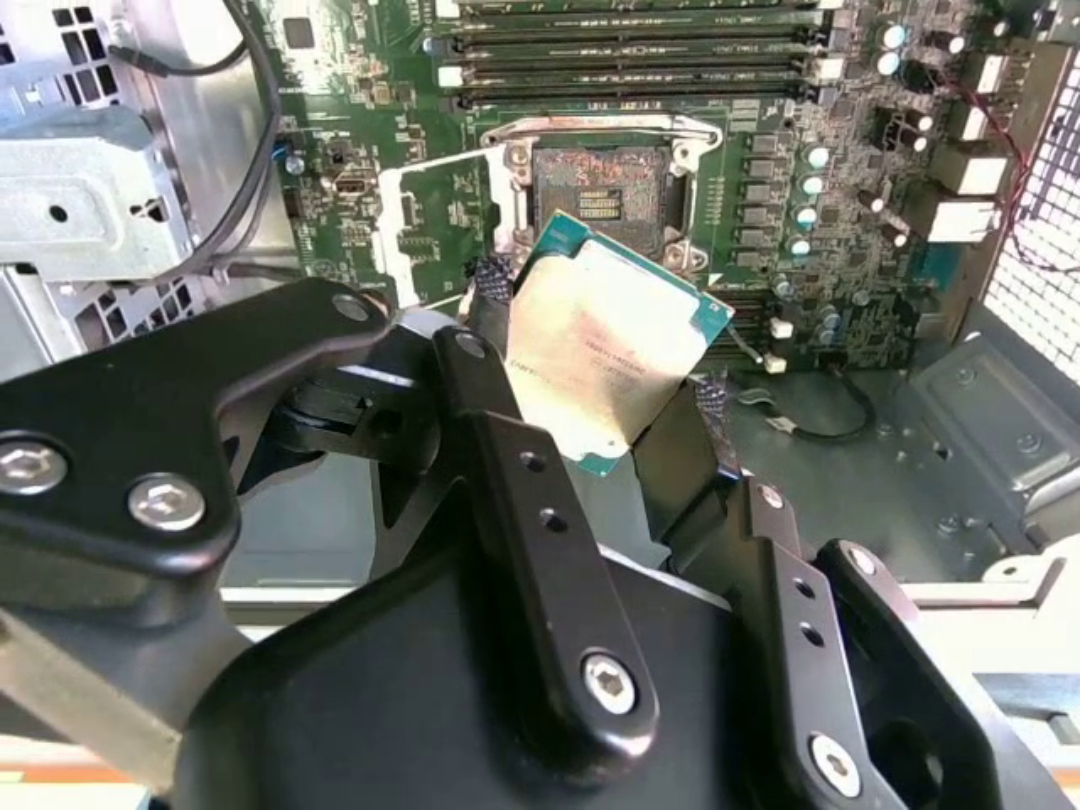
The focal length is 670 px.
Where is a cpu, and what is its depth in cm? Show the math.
Position in the image: (604, 338)
Endpoints: (511, 301), (673, 395)
Span in pixels = √((673 − 511)² + (395 − 301)²) = 187 px
Actual span ≈ 4.1 cm
Depth = focal length × actual span / span in pixels = 670 × 4.1 / 187 = 14.7 cm
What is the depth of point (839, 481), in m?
0.28
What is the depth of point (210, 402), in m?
0.07
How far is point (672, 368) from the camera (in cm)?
14.6
